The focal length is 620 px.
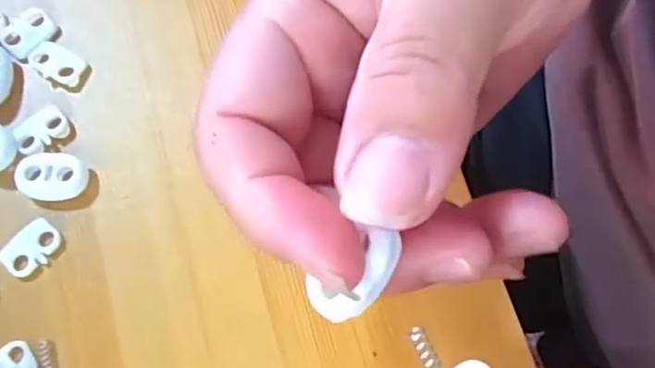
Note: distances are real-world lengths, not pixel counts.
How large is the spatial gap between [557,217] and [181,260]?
0.389ft

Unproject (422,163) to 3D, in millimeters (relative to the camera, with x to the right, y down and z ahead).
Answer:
(16, -4, 107)

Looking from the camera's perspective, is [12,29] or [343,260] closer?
[343,260]

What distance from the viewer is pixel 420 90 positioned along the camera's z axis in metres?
0.106

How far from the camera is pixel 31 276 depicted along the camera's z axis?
0.191 m

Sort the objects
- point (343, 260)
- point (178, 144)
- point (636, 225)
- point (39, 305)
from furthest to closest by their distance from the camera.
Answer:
point (636, 225)
point (178, 144)
point (39, 305)
point (343, 260)

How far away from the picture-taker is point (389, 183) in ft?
0.349

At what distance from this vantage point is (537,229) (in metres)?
0.123

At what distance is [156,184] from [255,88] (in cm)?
9.9

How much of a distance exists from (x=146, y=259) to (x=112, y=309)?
0.018 metres

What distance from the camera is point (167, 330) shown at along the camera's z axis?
18.8cm

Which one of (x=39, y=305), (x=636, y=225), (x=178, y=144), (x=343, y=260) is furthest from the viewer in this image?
(x=636, y=225)

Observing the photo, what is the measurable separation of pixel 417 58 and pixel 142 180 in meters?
0.126

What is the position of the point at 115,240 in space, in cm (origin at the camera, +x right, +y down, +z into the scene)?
(-6.7, 1.8, 19.6)

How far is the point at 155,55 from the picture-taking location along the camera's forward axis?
8.59 inches

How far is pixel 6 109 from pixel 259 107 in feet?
0.428

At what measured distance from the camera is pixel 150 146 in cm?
20.9

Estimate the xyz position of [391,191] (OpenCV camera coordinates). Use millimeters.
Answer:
(11, 1, 106)

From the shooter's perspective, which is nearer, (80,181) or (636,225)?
(80,181)

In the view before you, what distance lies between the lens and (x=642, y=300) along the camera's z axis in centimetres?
23.7

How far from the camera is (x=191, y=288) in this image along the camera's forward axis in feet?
0.633
